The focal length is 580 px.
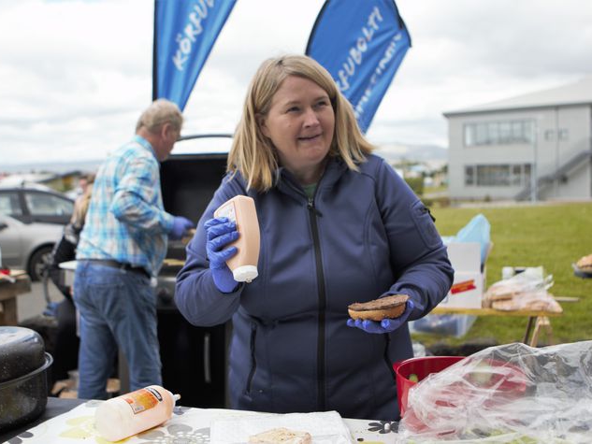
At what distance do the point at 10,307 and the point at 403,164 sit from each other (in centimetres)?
356

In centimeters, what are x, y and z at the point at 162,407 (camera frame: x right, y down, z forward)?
(-35, 48, 150)

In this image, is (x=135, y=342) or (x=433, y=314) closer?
(x=135, y=342)

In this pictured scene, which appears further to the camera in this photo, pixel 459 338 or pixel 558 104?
pixel 558 104

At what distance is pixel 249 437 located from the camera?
53.8 inches

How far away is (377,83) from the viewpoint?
15.5ft

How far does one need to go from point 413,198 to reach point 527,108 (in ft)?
78.4

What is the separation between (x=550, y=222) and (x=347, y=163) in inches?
272

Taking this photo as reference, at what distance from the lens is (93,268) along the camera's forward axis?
10.9 ft

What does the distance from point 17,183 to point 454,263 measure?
9.33 meters

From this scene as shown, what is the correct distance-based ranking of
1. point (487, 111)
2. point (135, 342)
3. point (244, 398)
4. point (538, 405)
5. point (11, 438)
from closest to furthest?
point (538, 405) < point (11, 438) < point (244, 398) < point (135, 342) < point (487, 111)

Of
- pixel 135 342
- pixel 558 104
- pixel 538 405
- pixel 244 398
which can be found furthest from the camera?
pixel 558 104

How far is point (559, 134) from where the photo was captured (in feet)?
76.4

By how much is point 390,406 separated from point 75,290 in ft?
7.65

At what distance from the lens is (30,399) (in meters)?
1.54

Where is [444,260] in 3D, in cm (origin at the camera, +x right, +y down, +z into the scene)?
(47, 12, 180)

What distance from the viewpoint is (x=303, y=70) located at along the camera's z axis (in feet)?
5.75

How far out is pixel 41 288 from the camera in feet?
31.4

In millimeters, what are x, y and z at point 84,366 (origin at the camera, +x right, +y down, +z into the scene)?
(-1287, 883, 3541)

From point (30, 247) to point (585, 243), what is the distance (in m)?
8.19

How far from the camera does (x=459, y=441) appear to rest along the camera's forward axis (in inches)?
44.9

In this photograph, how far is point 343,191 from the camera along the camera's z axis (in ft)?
5.80

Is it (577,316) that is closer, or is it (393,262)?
(393,262)
